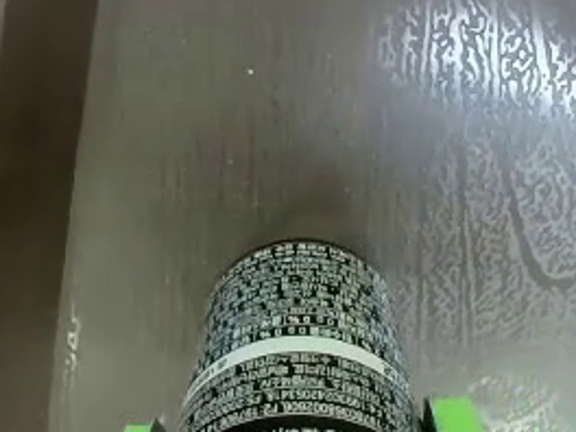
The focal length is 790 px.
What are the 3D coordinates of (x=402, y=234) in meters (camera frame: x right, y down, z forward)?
(0.031, 0.005, 0.211)

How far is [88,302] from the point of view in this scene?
0.724 ft

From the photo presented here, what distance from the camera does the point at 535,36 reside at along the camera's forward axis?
0.190 m

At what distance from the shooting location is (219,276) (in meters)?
0.217

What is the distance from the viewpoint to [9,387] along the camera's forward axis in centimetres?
21.6

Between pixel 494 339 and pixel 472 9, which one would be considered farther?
pixel 494 339

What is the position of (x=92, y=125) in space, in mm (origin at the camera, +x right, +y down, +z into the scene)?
(-51, -24, 200)

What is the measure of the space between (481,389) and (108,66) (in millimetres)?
142

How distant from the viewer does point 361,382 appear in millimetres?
140

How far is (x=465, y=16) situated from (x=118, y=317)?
0.126 m

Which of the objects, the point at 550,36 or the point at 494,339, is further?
the point at 494,339

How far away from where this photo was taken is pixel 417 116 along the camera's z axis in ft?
0.651

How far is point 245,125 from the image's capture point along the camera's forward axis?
0.200 m

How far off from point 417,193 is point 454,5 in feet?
0.164

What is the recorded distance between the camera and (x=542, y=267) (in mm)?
215

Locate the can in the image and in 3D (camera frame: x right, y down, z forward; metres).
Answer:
[300, 402], at (0.002, 0.032, 0.134)
